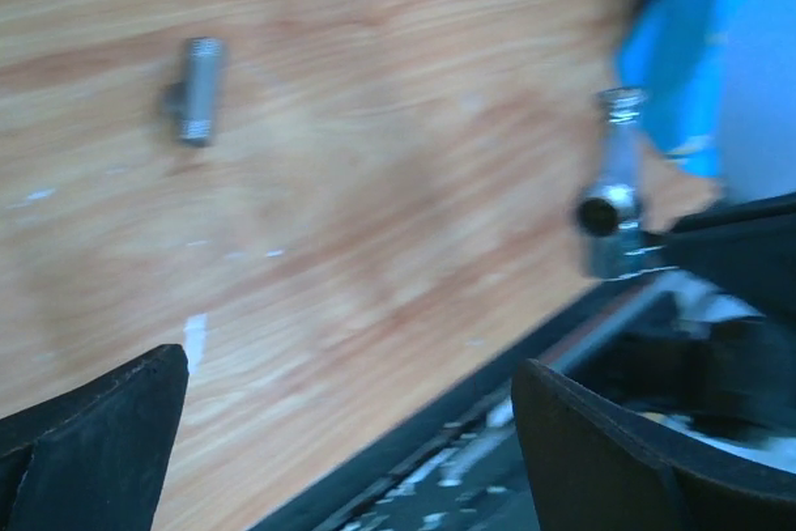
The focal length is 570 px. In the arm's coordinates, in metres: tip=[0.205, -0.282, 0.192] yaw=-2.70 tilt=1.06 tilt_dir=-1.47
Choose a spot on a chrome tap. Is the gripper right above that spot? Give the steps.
Chrome tap: at (618, 245)
Where the gripper would land: (177, 352)
Gap right in the image ~ 0.126 m
Gap up in the image ~ 0.048 m
Image right, in the arm's axes = (cos(yaw), sin(yaw)) = (cos(-2.70), sin(-2.70)) = (-0.904, -0.427)
Image up, in the arm's axes = (-sin(yaw), cos(yaw)) = (0.427, -0.904)
Move = gap right * image right + gap up * image up = 0.126 * (-0.904, -0.427) + 0.048 * (0.427, -0.904) = (-0.093, -0.097) m
New position = tip + move = (0.205, -0.282) + (-0.093, -0.097) = (0.112, -0.379) m
Distance to move = sqrt((-0.093)**2 + (-0.097)**2) = 0.134 m
Lined up (within 0.02 m)? 0.134 >= 0.02, so no
